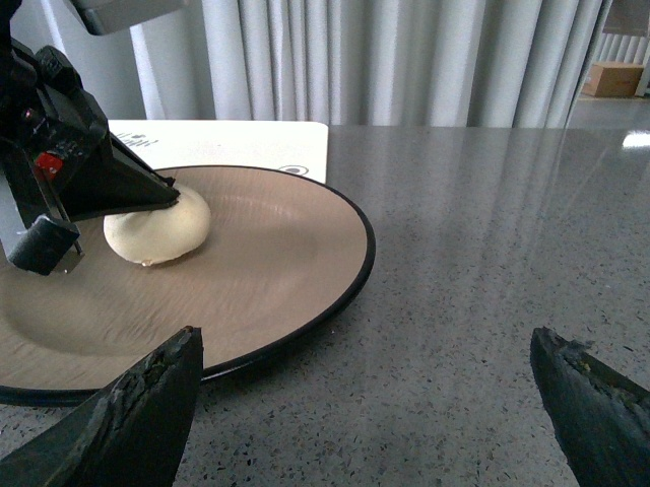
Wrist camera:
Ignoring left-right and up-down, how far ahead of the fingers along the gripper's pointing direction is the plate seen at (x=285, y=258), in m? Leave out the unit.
0.136
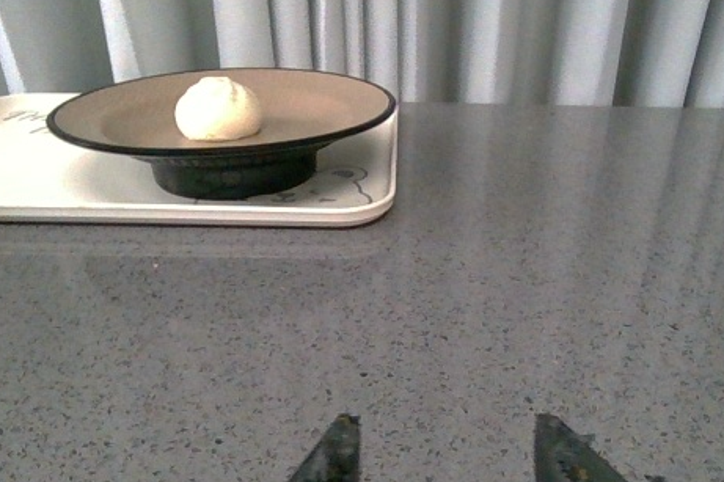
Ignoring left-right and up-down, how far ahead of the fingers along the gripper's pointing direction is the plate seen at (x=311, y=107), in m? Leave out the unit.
0.412
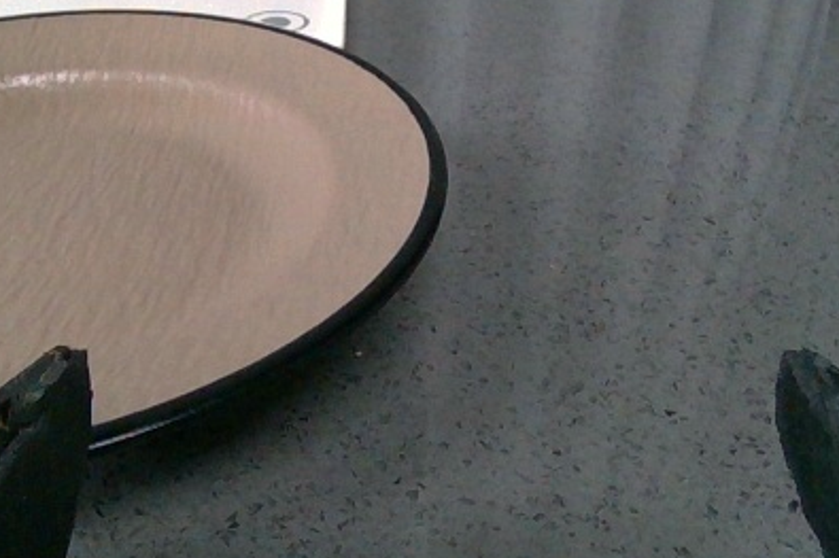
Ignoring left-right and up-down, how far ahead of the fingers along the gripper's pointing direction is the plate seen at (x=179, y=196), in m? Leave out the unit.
0.146
